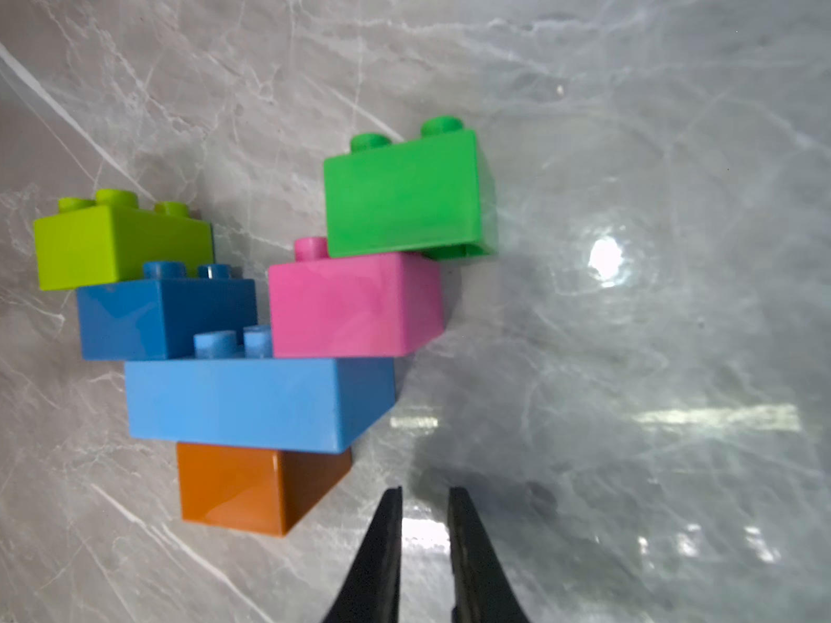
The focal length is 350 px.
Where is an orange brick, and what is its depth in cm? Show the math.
Position in the image: (246, 489)
Edge pixels: (180, 487), (326, 493)
Size in the image = sqrt((326 - 180)**2 + (493 - 487)**2) = 146 px
True size ~ 3.6 cm
Depth = focal length * true size / size in the image = 350 * 3.6 / 146 = 8.6 cm
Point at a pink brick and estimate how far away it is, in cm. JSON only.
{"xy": [361, 306], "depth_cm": 7.2}
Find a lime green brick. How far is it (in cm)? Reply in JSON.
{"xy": [97, 242], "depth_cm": 9.4}
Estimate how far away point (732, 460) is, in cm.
8.1
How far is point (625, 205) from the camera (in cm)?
8.5
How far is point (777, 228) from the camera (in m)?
0.076
